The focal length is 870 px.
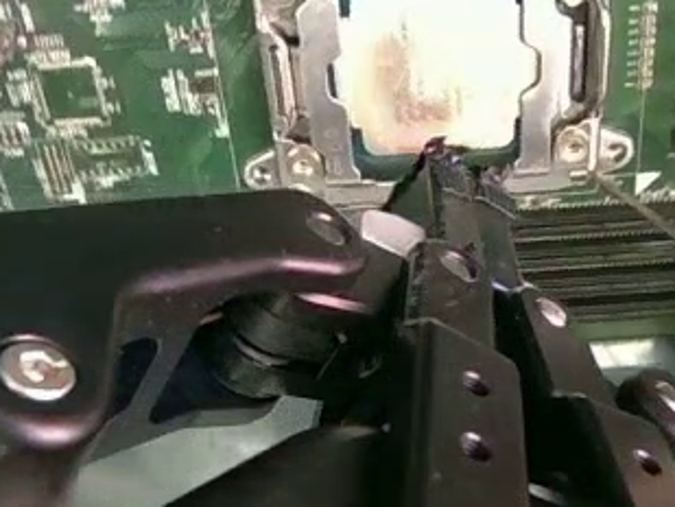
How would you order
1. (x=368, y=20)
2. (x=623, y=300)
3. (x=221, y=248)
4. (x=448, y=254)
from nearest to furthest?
(x=221, y=248) → (x=448, y=254) → (x=368, y=20) → (x=623, y=300)

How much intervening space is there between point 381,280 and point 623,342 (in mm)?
160

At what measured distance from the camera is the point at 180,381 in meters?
0.104

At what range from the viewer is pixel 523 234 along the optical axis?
0.236 m

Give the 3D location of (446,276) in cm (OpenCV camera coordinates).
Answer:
(1.6, 0.3, 12.2)

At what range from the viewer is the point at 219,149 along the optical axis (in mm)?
231

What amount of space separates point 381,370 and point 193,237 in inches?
1.10

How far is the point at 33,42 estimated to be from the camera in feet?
0.715

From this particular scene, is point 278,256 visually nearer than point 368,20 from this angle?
Yes

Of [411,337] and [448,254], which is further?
[448,254]

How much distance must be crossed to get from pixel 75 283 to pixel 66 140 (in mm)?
160

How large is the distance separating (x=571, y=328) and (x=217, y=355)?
0.167 ft

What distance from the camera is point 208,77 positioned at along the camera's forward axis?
220 mm

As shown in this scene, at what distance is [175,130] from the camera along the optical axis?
22.8cm

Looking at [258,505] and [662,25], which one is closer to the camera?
[258,505]

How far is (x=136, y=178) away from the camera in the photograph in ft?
0.776

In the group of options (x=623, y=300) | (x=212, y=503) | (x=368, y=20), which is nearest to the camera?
(x=212, y=503)

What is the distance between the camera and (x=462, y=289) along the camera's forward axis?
122 mm

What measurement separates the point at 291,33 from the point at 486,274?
10.5cm

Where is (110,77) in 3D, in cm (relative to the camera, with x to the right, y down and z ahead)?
(-5.7, -4.4, 22.2)

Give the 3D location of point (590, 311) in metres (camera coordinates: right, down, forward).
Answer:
(0.074, 0.017, 0.250)

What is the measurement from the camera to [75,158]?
0.234 metres

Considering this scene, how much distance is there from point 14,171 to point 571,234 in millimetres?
152
